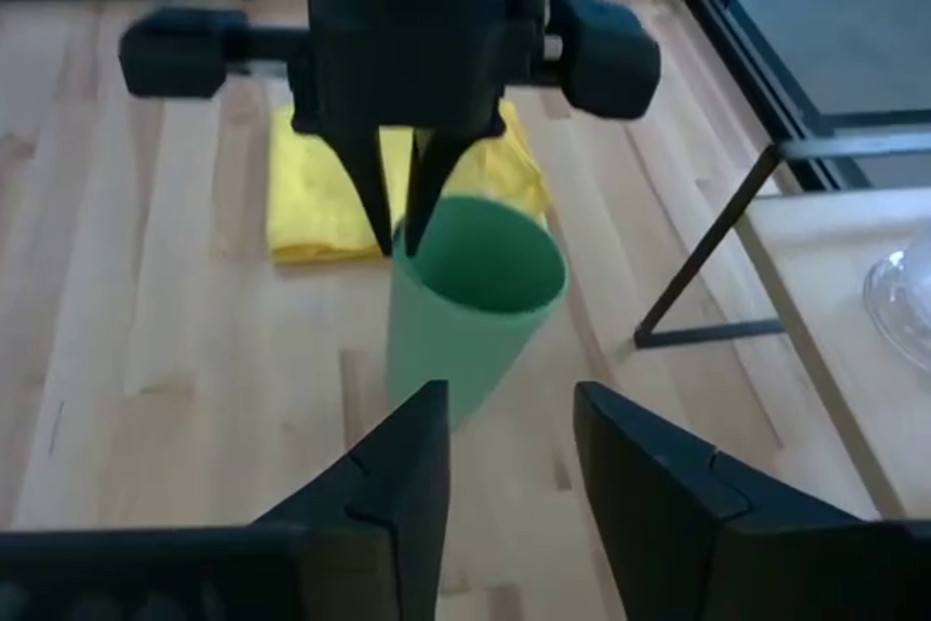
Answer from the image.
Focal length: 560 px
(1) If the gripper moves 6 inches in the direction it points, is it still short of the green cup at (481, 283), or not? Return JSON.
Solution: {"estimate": true}
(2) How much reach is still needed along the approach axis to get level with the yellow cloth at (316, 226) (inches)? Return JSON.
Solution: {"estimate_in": 12.1}
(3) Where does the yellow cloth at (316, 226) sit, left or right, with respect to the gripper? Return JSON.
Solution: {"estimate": "left"}
